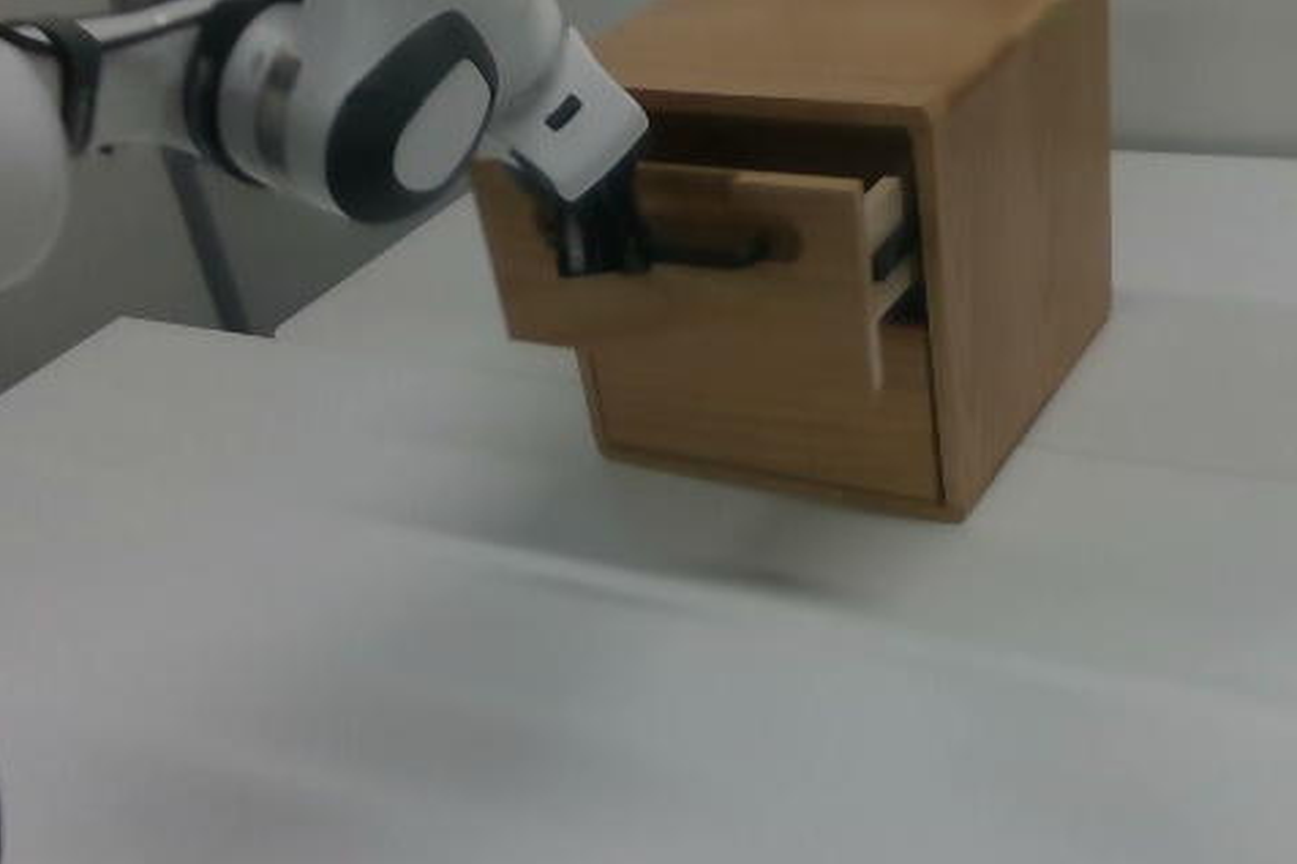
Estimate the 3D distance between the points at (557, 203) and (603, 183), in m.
0.037
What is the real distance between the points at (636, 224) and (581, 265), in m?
0.103
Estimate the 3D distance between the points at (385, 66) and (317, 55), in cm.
3.4
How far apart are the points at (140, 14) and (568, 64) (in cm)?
21.7
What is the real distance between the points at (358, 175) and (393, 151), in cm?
2.1
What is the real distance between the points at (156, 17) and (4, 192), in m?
0.237
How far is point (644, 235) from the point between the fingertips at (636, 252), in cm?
1.2
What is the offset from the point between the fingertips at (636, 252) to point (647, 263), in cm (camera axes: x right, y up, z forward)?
0.9, -1.0, -1.6
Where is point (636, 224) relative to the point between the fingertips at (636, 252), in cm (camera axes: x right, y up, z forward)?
0.1, 1.6, -1.6
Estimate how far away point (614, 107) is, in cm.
89.2
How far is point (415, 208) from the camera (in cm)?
84.1
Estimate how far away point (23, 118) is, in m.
0.629
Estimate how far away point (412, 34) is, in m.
0.801
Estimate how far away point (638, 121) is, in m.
0.897
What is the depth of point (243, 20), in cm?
82.5
